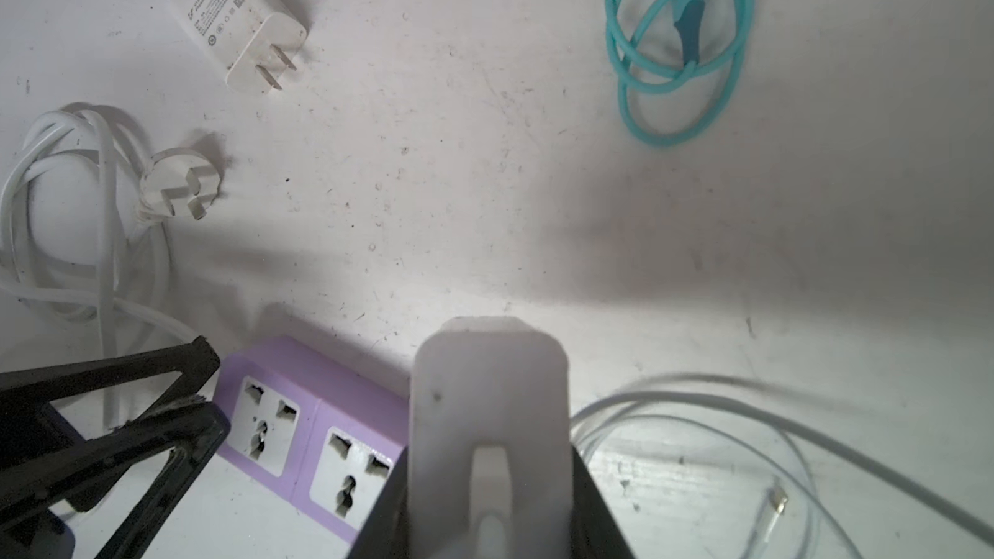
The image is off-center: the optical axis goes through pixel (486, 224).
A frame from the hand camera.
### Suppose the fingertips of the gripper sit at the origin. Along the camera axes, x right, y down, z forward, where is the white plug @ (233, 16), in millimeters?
(-126, -147, 112)

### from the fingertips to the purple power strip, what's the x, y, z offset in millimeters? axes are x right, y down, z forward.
(-66, 24, 94)

